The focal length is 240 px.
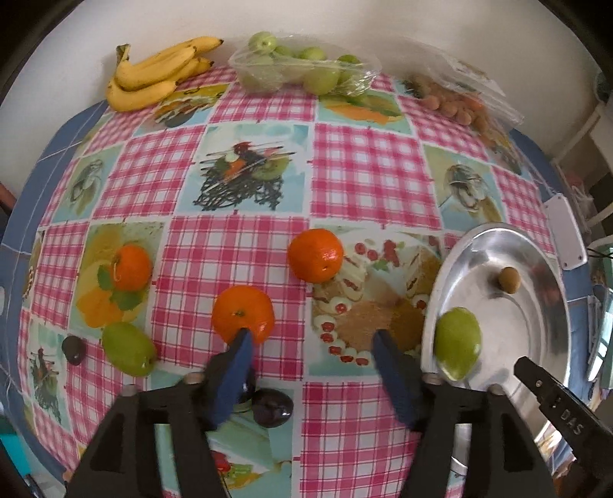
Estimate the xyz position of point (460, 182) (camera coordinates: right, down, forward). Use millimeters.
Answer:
(167, -97, 211)

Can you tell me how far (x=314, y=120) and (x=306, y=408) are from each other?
0.27m

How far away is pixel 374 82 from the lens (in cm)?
27.1

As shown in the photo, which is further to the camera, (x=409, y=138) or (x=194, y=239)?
(x=409, y=138)

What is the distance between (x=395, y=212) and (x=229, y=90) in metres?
0.28

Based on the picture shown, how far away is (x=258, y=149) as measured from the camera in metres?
0.20

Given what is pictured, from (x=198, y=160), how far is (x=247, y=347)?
0.19m

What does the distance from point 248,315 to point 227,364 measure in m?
0.04

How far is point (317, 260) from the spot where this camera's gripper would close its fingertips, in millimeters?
42

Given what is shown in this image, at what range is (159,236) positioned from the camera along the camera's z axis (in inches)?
6.74

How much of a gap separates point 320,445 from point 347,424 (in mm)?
25

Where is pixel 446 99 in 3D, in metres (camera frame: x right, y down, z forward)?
(0.211, -0.264, 0.247)

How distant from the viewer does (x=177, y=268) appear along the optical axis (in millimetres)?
164

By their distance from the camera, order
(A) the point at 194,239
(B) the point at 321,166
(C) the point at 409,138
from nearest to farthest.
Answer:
(A) the point at 194,239
(B) the point at 321,166
(C) the point at 409,138

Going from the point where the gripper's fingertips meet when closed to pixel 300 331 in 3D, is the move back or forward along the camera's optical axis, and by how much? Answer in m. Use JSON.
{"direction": "forward", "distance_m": 0.027}

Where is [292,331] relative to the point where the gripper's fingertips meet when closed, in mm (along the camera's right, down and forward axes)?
(-12, 8, 27)

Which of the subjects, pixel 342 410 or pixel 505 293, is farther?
pixel 505 293

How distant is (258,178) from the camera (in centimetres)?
19.3

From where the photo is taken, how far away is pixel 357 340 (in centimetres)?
15.7

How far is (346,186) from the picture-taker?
0.20 meters

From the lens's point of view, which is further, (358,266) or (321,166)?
(321,166)

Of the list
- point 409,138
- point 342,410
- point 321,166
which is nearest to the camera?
point 342,410

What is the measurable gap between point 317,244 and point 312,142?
0.427 ft

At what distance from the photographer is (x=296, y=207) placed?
186mm

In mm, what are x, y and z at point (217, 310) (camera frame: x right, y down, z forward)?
(-55, 24, 129)

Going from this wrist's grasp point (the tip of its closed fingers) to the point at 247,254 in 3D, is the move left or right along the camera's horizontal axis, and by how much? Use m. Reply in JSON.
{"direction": "left", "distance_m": 0.047}

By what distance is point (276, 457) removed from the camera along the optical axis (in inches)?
4.95
